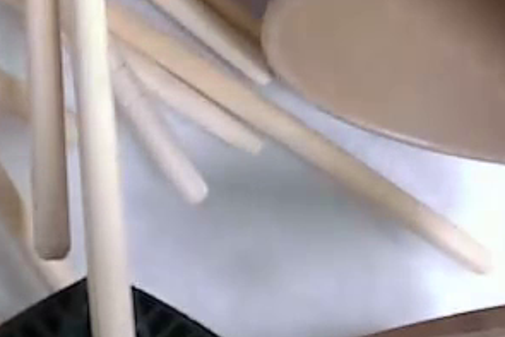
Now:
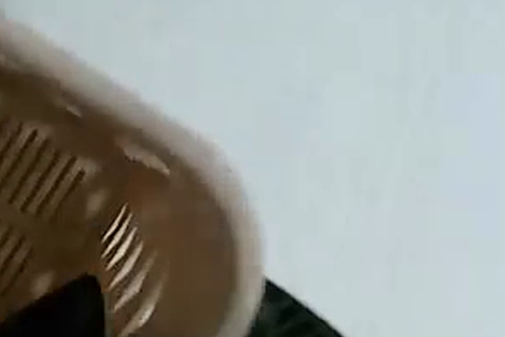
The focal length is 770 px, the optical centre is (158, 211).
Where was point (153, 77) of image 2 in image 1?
out of view
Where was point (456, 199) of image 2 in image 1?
out of view
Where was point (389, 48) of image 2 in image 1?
out of view
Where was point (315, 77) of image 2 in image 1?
out of view
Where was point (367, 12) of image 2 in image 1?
out of view
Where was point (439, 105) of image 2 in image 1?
out of view
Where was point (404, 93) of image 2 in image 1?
out of view
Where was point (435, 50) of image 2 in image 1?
out of view
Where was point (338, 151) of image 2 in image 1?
out of view
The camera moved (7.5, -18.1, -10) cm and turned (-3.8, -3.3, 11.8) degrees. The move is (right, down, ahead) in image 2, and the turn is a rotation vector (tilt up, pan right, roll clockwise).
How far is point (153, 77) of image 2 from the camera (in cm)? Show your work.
Same point in image 1: out of view, so can't triangulate
Estimated depth: about 26.0 cm
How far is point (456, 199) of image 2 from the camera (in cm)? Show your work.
Same point in image 1: out of view, so can't triangulate
Estimated depth: about 27.0 cm
